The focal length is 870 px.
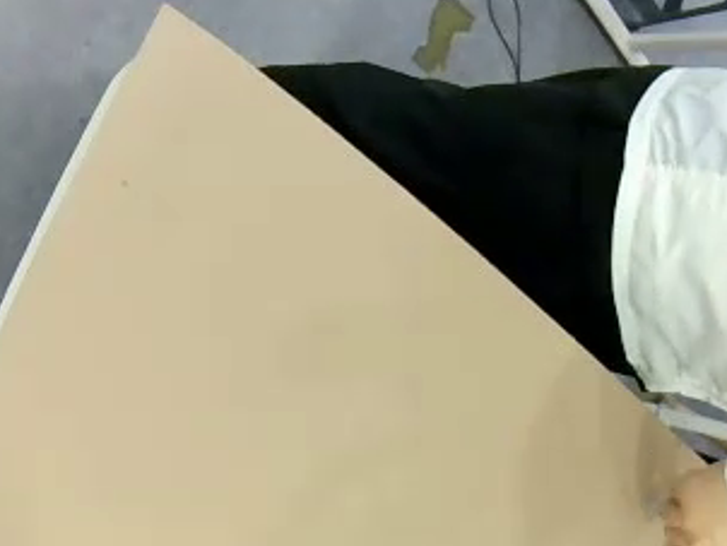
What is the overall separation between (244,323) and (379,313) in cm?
9.7

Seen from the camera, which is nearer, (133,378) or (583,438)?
(133,378)

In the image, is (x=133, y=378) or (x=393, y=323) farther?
(x=393, y=323)

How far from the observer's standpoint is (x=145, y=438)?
41.3cm

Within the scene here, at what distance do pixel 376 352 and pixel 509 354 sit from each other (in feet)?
0.419

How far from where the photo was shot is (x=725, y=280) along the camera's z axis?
0.642 m

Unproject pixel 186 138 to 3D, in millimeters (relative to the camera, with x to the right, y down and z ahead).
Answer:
(-85, -67, 418)

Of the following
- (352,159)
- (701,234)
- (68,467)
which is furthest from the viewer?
(701,234)

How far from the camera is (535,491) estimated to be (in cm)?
64.1

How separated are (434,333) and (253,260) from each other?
0.146 metres

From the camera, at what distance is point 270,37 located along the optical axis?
146.8 cm

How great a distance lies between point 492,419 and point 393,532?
4.32 inches

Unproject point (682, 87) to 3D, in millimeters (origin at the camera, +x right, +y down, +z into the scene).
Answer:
(263, -159, 686)

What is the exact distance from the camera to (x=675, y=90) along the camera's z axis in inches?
27.10

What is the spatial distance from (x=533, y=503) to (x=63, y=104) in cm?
91.3

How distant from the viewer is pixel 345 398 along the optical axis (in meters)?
0.500

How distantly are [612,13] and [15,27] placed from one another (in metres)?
1.519

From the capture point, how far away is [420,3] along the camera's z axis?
5.622 ft

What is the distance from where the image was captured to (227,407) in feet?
1.463

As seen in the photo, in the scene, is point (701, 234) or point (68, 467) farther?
point (701, 234)

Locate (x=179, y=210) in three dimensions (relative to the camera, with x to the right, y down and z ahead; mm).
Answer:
(-89, -31, 419)

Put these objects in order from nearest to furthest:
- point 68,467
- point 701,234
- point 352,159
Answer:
point 68,467
point 352,159
point 701,234

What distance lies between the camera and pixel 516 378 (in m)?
0.609
